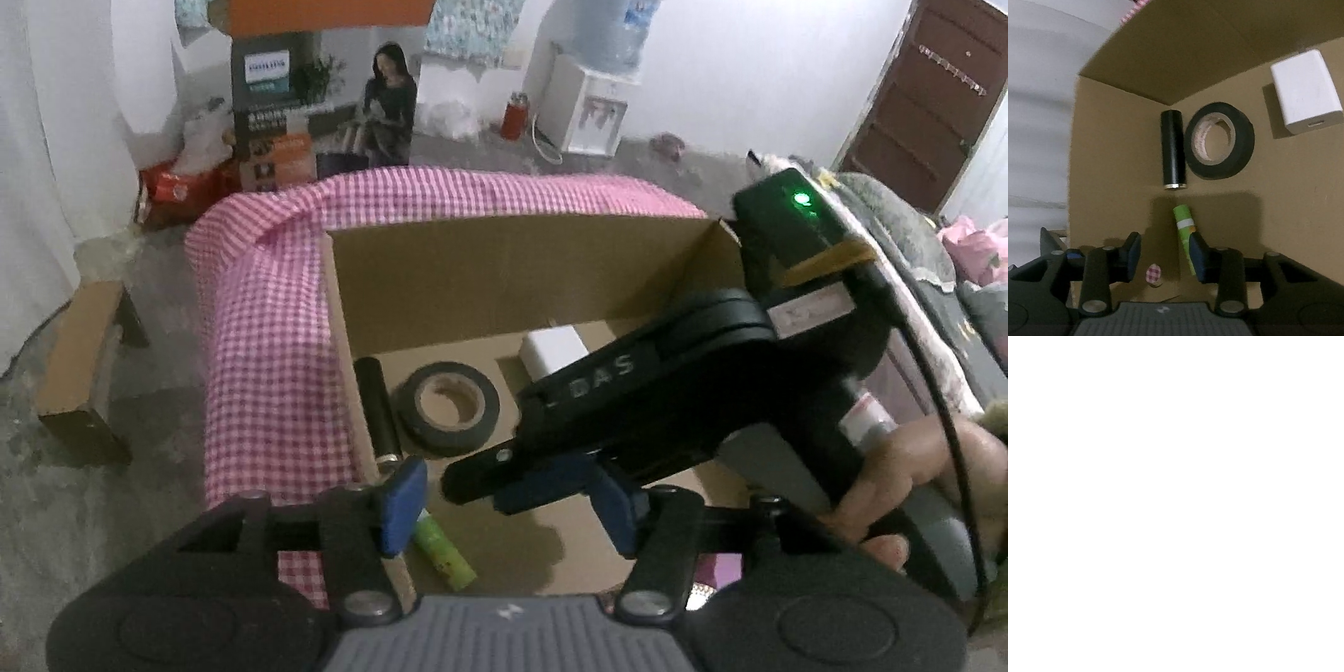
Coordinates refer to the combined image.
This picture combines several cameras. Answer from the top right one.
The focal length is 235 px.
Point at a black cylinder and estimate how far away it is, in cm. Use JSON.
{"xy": [1173, 153], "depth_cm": 23.0}
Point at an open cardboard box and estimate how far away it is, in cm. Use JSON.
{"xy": [1316, 211], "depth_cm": 14.9}
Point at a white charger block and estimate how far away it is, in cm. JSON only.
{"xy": [1306, 92], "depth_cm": 13.3}
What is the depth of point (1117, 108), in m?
0.211
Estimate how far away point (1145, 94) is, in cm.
23.1
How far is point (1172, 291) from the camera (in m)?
0.226
